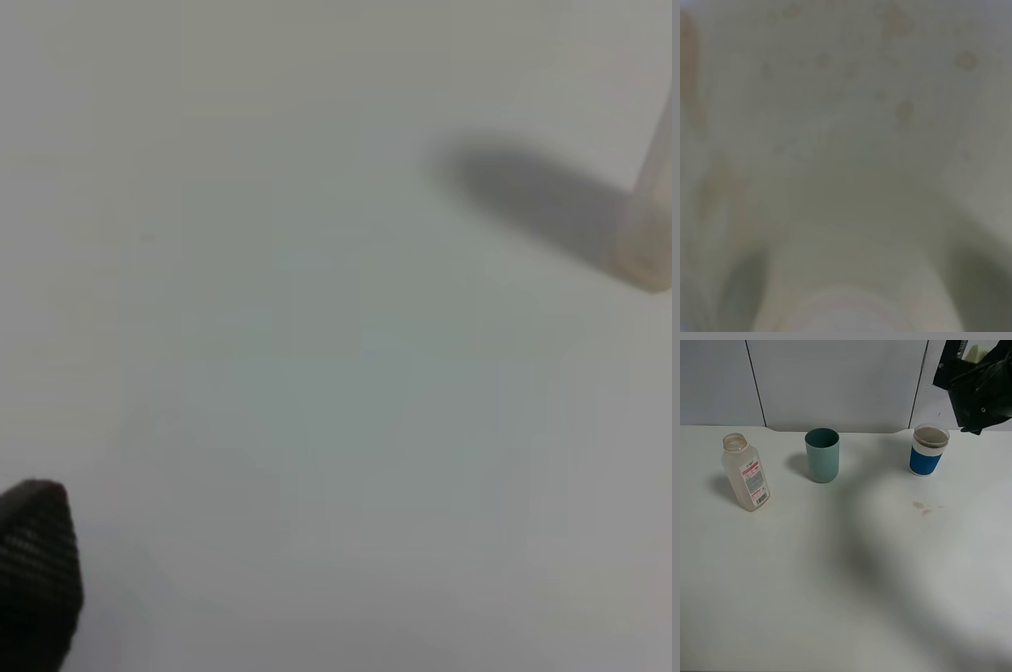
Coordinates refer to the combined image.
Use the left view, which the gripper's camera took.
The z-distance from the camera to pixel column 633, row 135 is 46.8 centimetres.
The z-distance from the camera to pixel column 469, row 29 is 53.7 centimetres.
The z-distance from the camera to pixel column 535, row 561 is 30.9 centimetres.
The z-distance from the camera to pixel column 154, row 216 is 42.7 centimetres.
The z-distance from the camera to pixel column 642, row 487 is 32.8 centimetres.
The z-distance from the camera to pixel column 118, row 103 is 48.5 centimetres.
